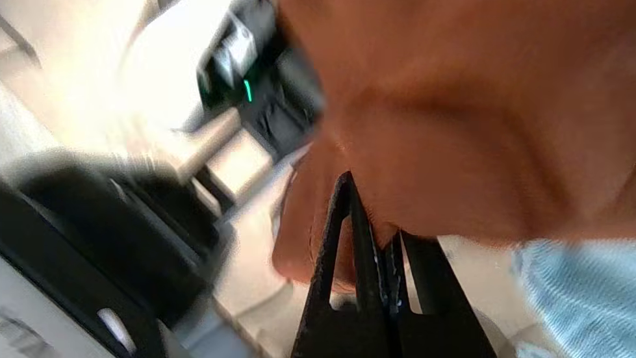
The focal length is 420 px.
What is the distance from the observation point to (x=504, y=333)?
979mm

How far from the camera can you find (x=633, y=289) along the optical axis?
0.13 metres

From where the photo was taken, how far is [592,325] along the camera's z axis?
0.14m

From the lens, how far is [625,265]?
12.7 cm

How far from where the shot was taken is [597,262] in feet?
0.42

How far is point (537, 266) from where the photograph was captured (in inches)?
5.33

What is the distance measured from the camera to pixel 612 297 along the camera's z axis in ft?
0.43

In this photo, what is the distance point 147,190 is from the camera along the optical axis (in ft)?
1.62

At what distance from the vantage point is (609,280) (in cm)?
12.8
